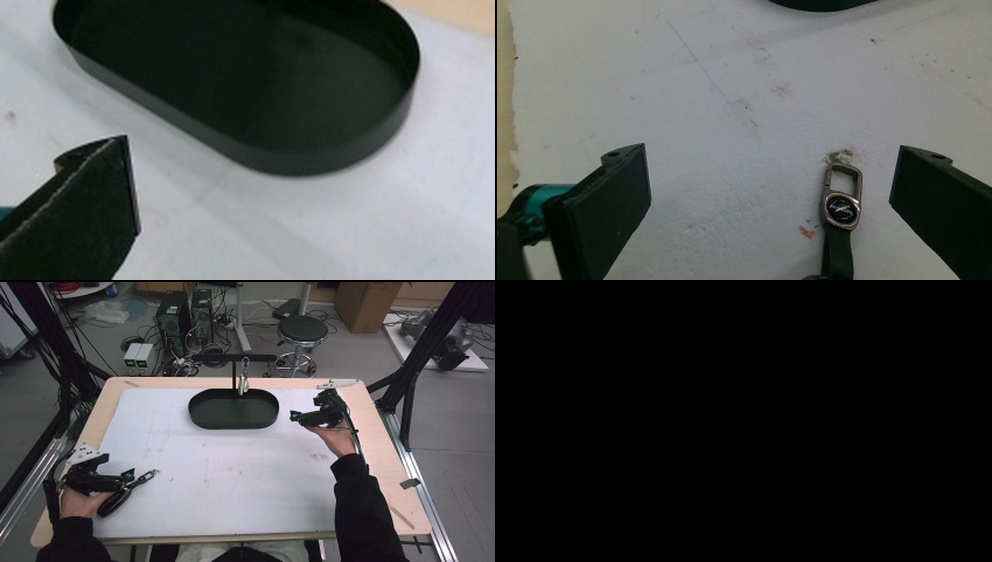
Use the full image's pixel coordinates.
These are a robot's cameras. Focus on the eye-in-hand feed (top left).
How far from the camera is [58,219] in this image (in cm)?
7.0

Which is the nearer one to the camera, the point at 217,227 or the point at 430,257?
the point at 430,257

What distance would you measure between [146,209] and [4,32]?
23.8 centimetres

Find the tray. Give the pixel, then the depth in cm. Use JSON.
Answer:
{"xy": [201, 36], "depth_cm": 34.8}

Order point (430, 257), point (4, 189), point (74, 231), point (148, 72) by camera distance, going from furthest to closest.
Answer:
point (148, 72), point (4, 189), point (430, 257), point (74, 231)

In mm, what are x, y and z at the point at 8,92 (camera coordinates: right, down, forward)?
(-179, -36, 346)

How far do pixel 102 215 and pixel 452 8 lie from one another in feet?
1.174

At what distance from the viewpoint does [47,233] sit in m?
0.067

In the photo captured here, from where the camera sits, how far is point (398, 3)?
36.6 cm

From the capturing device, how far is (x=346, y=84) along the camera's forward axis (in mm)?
293

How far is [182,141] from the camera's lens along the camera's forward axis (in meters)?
0.290

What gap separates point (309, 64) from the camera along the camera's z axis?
311 mm

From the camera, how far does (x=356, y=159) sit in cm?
25.1

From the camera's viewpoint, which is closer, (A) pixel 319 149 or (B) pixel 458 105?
(A) pixel 319 149

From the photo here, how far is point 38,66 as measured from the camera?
14.17 inches

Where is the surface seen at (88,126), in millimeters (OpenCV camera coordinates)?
(-109, -10, 312)

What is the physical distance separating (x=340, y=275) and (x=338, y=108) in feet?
0.363

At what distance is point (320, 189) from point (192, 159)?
85 mm
